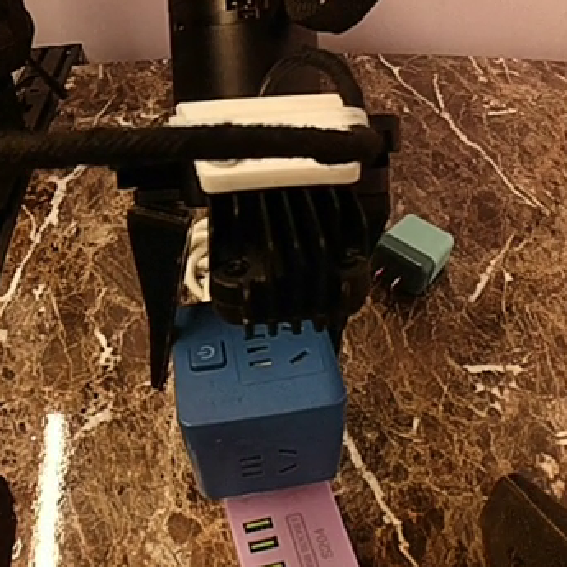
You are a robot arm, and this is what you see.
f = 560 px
jaw tip to the pink charger at 295,551 distance: 5.9 in
